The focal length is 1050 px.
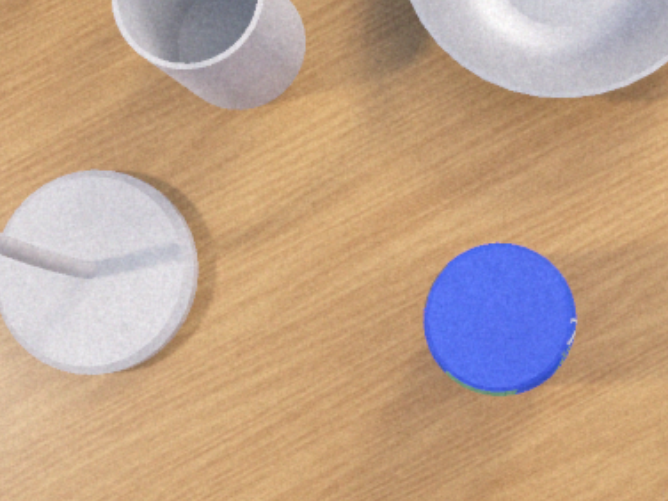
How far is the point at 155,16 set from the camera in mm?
630

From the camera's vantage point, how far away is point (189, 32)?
2.185 ft

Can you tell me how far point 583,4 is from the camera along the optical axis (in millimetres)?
619

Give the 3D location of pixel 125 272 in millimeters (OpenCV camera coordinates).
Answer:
(-122, 13, 645)

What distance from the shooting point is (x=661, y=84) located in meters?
0.610

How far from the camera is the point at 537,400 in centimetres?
60.8

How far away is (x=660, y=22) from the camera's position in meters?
0.594

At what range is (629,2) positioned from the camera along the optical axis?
2.010ft

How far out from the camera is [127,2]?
1.934ft

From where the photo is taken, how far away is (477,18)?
0.622 meters
